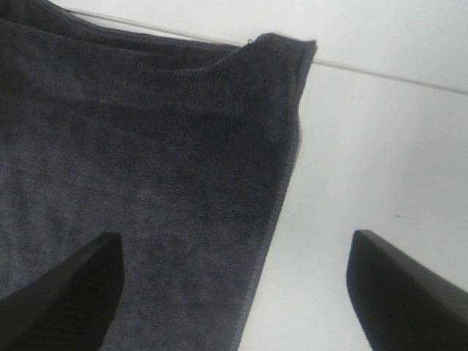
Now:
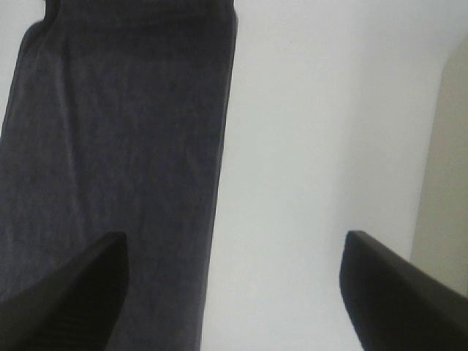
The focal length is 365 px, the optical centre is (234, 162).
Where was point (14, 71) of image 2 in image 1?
out of view
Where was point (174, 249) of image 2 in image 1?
out of view
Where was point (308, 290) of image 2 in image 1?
out of view
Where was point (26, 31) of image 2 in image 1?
out of view
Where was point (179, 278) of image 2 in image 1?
out of view
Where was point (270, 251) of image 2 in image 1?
out of view
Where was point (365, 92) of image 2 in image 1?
out of view
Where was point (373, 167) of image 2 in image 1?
out of view
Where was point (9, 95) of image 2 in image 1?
out of view
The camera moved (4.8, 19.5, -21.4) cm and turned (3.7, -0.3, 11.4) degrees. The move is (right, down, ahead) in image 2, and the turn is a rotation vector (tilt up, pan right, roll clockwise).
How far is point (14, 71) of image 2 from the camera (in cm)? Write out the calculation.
Same point in image 1: out of view, so can't triangulate
Depth by eye ≈ 49.6 cm
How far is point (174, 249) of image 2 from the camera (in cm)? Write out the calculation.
Same point in image 1: out of view, so can't triangulate
Depth by eye ≈ 44.4 cm
